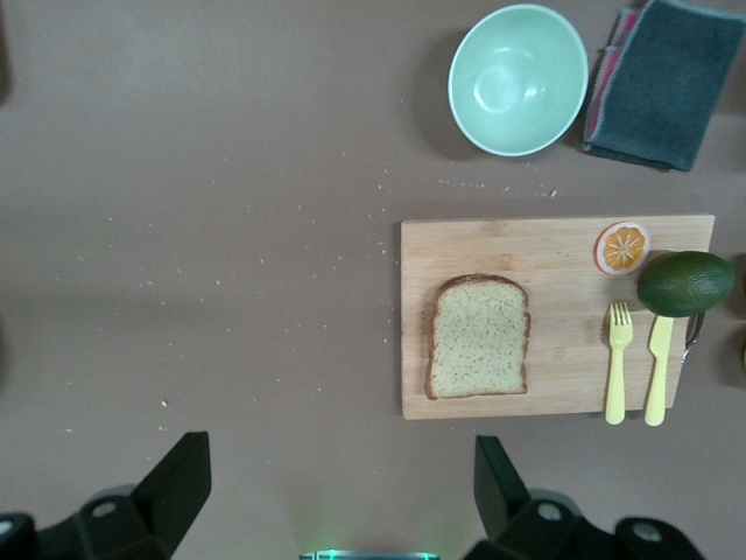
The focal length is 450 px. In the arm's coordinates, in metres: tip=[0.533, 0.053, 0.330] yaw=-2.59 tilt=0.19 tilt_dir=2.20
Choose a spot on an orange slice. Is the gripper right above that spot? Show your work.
Orange slice: pixel (624, 245)
Going straight down, the gripper lands at: (357, 244)
Gap right in the picture ≈ 0.280 m
Gap up in the picture ≈ -0.002 m
Picture right, in the arm's axes = (cos(yaw), sin(yaw)) = (cos(-2.59), sin(-2.59)) = (-0.852, -0.524)
Picture up, in the arm's axes = (-sin(yaw), cos(yaw)) = (0.524, -0.852)
Move = gap right × picture right + gap up × picture up = 0.280 × (-0.852, -0.524) + (-0.002) × (0.524, -0.852) = (-0.240, -0.145) m
New position = tip + move = (0.533, 0.053) + (-0.240, -0.145) = (0.293, -0.092) m
Length of the move = √((-0.240)² + (-0.145)²) = 0.280 m
Lined up (within 0.02 m)? 0.280 ≥ 0.02, so no
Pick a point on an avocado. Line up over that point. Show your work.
Avocado: pixel (687, 284)
Going straight down, the gripper lands at: (357, 244)
Gap right in the picture ≈ 0.316 m
Gap up in the picture ≈ -0.028 m
Picture right, in the arm's axes = (cos(yaw), sin(yaw)) = (cos(-2.59), sin(-2.59)) = (-0.852, -0.524)
Picture up, in the arm's axes = (-sin(yaw), cos(yaw)) = (0.524, -0.852)
Move = gap right × picture right + gap up × picture up = 0.316 × (-0.852, -0.524) + (-0.028) × (0.524, -0.852) = (-0.284, -0.142) m
New position = tip + move = (0.533, 0.053) + (-0.284, -0.142) = (0.249, -0.089) m
Length of the move = √((-0.284)² + (-0.142)²) = 0.318 m
Already lined up (within 0.02 m)? 0.318 ≥ 0.02, so no
